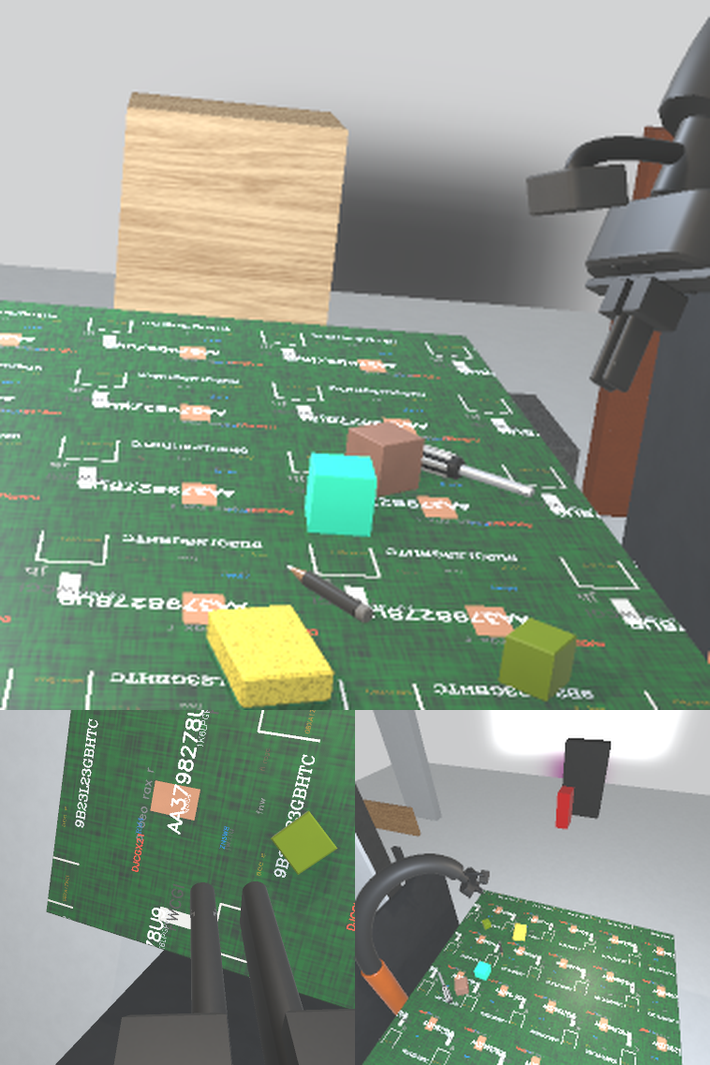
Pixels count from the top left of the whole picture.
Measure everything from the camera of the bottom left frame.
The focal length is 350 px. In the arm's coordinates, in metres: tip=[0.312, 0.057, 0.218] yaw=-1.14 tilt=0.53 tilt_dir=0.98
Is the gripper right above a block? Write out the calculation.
Block: at (304, 842)
Where the gripper would land: (274, 840)
Gap right in the image: about 0.024 m
Gap up in the image: about 0.001 m
Image right, in the arm's axes = (cos(yaw), sin(yaw)) = (cos(-1.14), sin(-1.14)) = (0.418, -0.909)
Image up, in the arm's axes = (-sin(yaw), cos(yaw)) = (0.909, 0.418)
Move = gap right * image right + gap up * image up = 0.024 * (0.418, -0.909) + 0.001 * (0.909, 0.418) = (0.011, -0.021) m
Goal = tip + move = (0.312, 0.057) + (0.011, -0.021) = (0.323, 0.036) m
Distance to move = sqrt(0.011^2 + (-0.021)^2) = 0.024 m
Lined up (within 0.02 m)? 0.024 >= 0.02, so no
